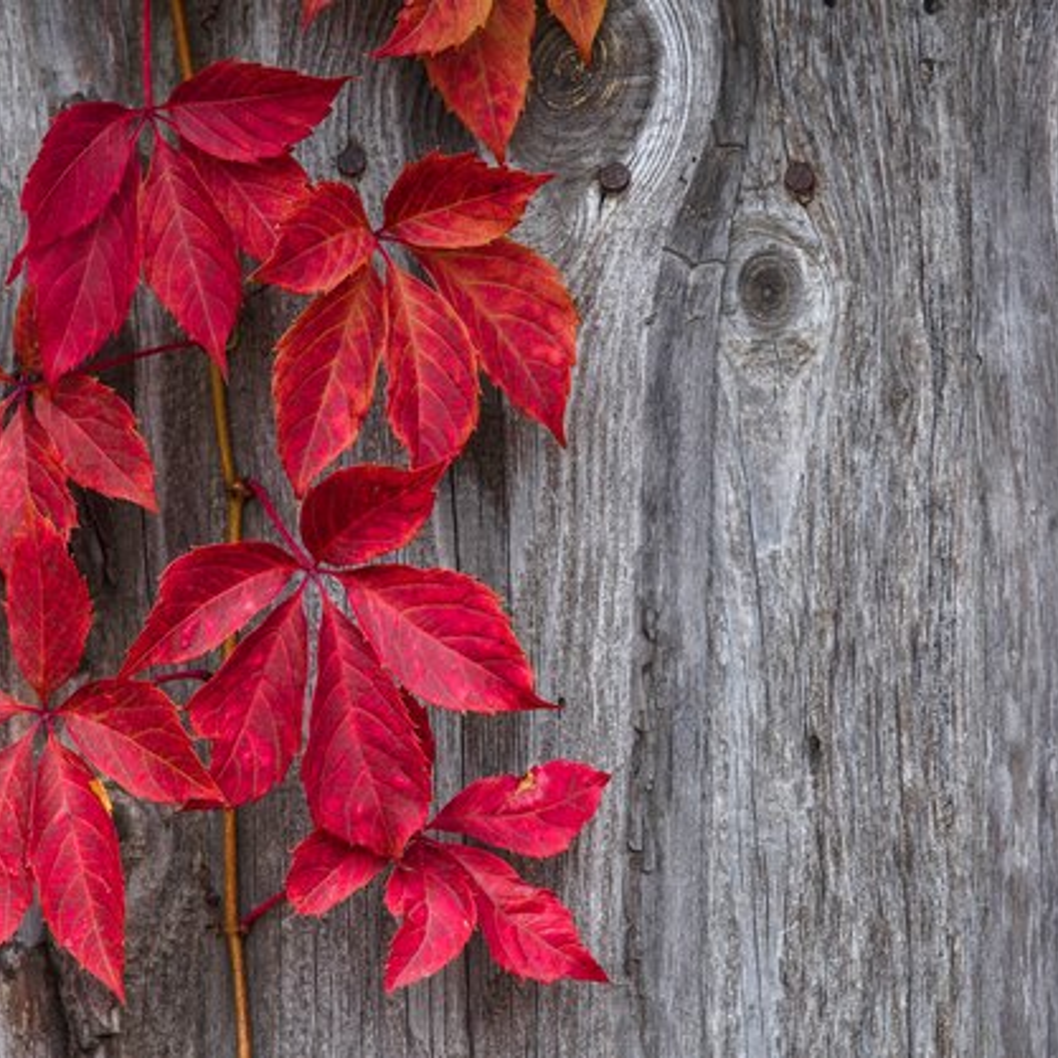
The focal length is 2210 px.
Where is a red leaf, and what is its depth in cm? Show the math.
Position in the image: (79, 866)
Opposite edges: (52, 739), (120, 998)
Apparent span = √((120 − 52)² + (998 − 739)²) = 268 px
Actual span ≈ 6.8 cm
Depth = focal length × actual span / apparent span = 2210 × 6.8 / 268 = 56.1 cm
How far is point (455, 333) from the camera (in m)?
0.58
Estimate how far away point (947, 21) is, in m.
0.62
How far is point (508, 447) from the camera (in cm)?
62.4
